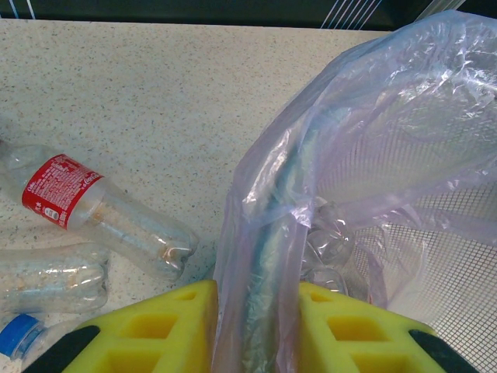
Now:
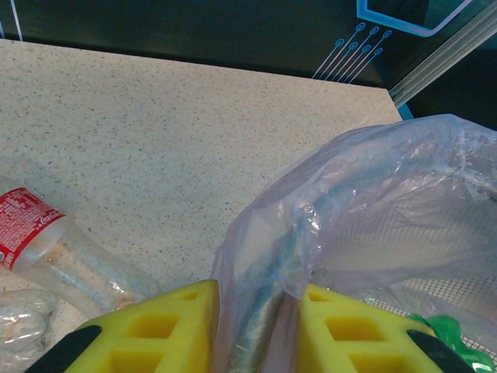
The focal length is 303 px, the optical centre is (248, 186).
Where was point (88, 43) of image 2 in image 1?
[96, 14]
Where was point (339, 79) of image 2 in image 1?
[349, 26]
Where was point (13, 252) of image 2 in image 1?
[66, 210]
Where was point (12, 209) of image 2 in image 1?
[58, 172]
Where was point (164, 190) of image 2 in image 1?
[189, 150]
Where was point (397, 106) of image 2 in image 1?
hidden
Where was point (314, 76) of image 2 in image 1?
[322, 26]
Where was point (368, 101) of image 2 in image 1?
hidden
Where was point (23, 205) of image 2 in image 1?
[67, 169]
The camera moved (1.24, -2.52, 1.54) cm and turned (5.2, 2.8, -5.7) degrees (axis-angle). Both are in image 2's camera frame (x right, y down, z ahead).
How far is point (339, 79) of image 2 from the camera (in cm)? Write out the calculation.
Same point in image 1: (349, 26)
Lens distortion: small
Without the rotation = (349, 26) rotated by (-5.2, -2.8, 5.7) degrees = (342, 71)
Shift in y = 71 - 79 = -8 px, too small to triangulate
Depth ≈ 66.6 cm
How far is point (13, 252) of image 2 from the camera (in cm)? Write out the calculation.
Same point in image 1: (66, 210)
Lens distortion: small
Without the rotation = (66, 210) rotated by (-5.2, -2.8, 5.7) degrees = (41, 219)
Shift in y = 219 - 252 = -33 px
Pixels from centre = 219 - 186 = 33 px
Depth = (focal length × move down - pixels from centre × move ahead) / shift = (303 × (-2.52) - 33 × 1.54) / (-33) = (-763.56 - 50.82) / (-33) = -814.38 / (-33) = 24.7 cm
